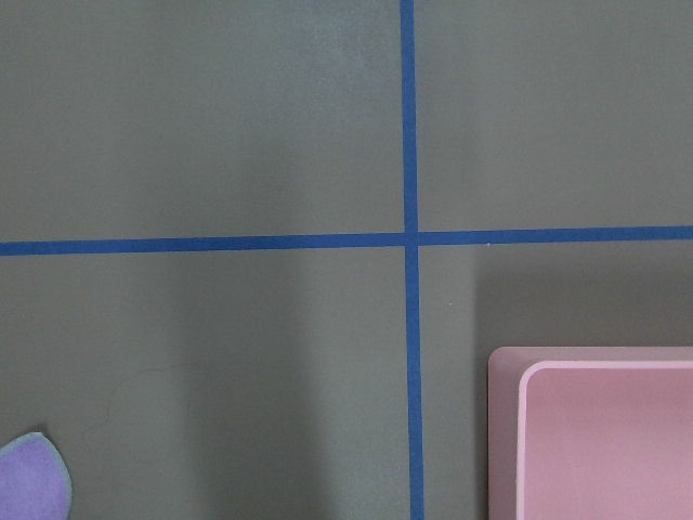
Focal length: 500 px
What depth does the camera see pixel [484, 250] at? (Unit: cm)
The z-distance from the camera to pixel [484, 250] is 37.3 cm.
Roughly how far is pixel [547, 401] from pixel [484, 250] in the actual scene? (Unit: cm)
Measured point to point, pixel [547, 401] and pixel [484, 250] are 11.9 cm apart.
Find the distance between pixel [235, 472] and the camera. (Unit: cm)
As far as I can tell, pixel [235, 472] is 37.5 cm from the camera.
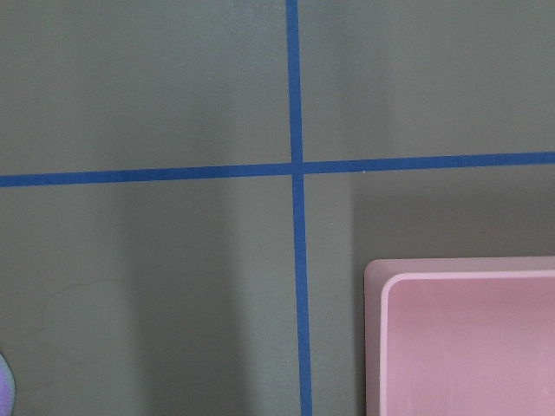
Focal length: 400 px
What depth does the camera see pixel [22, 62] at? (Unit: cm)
The z-distance from the camera to pixel [22, 62] is 34.7 cm.
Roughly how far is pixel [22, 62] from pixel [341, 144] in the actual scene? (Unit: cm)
Measured point to point, pixel [22, 62] and pixel [341, 144] are 28.5 cm apart.
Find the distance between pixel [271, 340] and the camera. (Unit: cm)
As far as I can tell, pixel [271, 340] is 35.1 cm from the camera.
